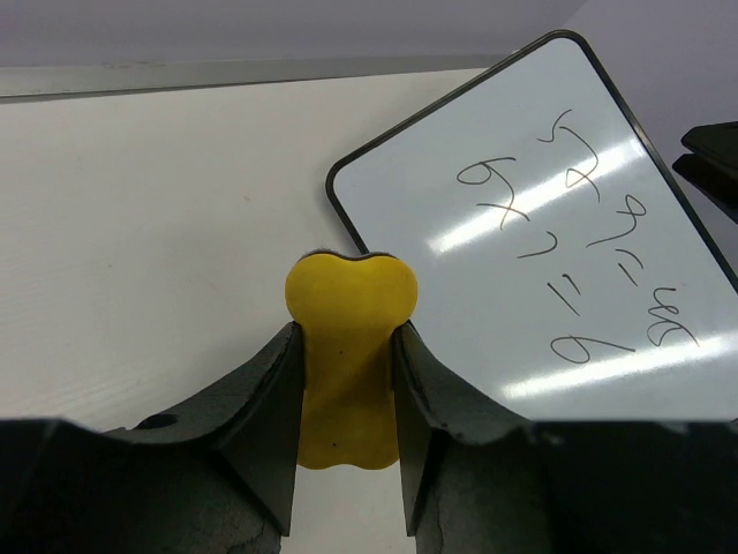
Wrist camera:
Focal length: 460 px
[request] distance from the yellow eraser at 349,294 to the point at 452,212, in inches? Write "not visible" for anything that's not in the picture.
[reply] roughly 7.8 inches
